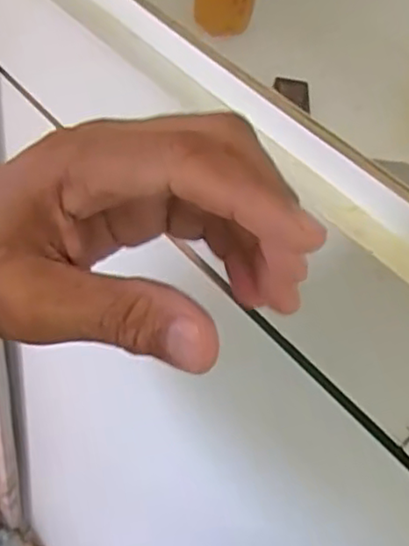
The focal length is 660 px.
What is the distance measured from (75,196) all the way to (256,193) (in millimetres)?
61

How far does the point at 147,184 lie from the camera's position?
20.3 cm

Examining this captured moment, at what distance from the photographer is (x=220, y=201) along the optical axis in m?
0.20

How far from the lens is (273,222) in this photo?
0.641 feet

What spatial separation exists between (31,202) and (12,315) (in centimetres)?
4.0

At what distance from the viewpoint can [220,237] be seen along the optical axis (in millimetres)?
261

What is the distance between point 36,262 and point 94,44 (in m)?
0.23

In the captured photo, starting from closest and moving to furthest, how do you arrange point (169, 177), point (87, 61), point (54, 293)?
point (169, 177) → point (54, 293) → point (87, 61)

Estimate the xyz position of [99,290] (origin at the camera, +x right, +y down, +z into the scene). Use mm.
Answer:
(-35, 6, 221)

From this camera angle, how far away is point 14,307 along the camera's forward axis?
224 millimetres

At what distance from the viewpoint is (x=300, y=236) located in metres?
0.20

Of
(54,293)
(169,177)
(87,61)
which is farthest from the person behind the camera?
(87,61)

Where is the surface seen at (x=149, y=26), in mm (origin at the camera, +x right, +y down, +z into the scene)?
(-33, -147, 381)

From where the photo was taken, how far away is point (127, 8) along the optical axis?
0.39 meters

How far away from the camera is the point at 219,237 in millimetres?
262

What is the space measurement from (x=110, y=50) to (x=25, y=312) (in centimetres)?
23.7

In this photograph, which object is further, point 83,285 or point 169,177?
point 83,285

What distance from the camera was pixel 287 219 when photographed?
19.3cm

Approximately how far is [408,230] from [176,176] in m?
0.17

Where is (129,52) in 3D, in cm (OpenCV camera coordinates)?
(-4.6, -13.6, 39.6)

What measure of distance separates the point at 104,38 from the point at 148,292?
0.799ft

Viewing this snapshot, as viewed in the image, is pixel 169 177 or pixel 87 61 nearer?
pixel 169 177
